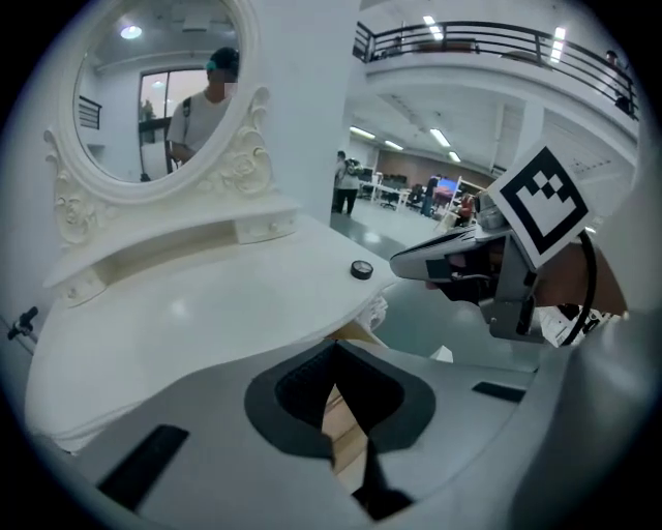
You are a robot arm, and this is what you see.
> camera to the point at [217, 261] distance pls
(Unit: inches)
Somewhere near 12.3 in.
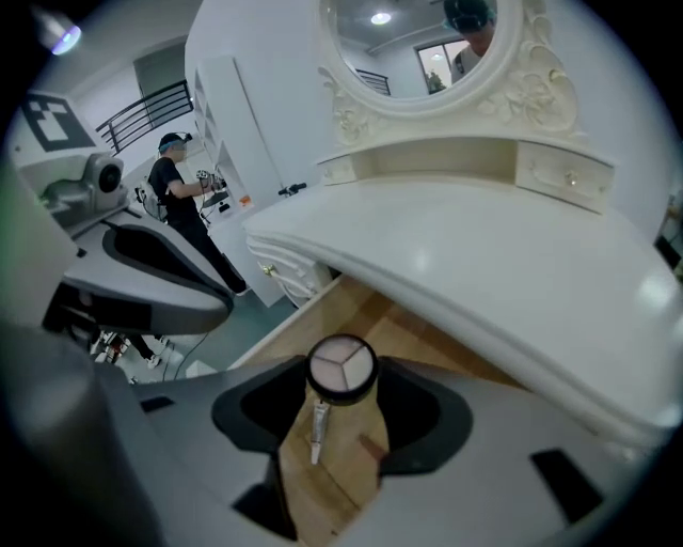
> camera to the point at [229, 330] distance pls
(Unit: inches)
Somewhere near 53.5 in.
